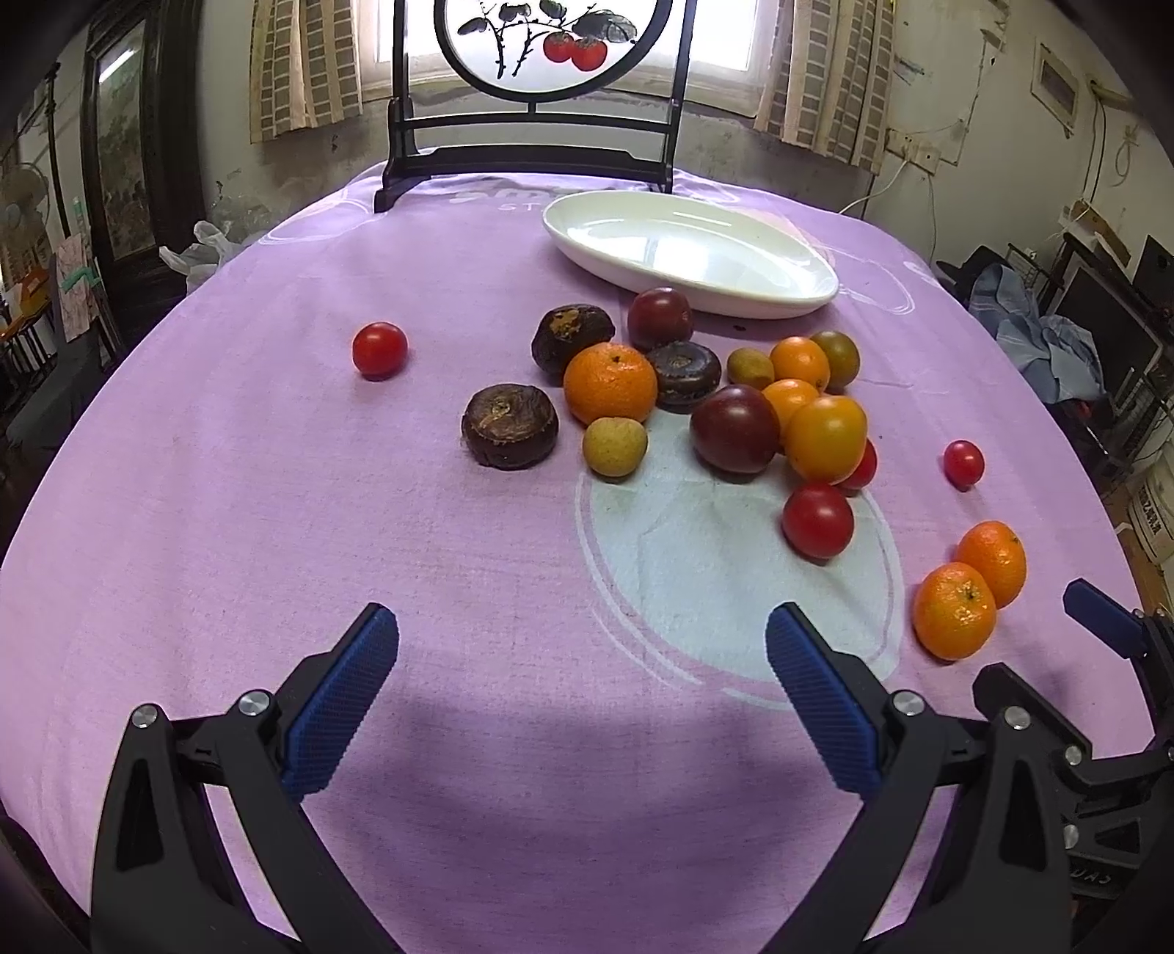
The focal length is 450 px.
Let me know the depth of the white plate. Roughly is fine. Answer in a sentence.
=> The white plate is at a depth of 355mm.
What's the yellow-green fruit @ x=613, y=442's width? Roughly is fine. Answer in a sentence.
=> The true width of the yellow-green fruit @ x=613, y=442 is 26mm.
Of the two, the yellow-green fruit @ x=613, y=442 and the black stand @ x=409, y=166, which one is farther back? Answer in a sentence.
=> Of the yellow-green fruit @ x=613, y=442 and the black stand @ x=409, y=166, the one sitting further away is the black stand.
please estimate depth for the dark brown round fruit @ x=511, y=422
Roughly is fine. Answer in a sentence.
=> The dark brown round fruit @ x=511, y=422 sits 186mm from the camera.
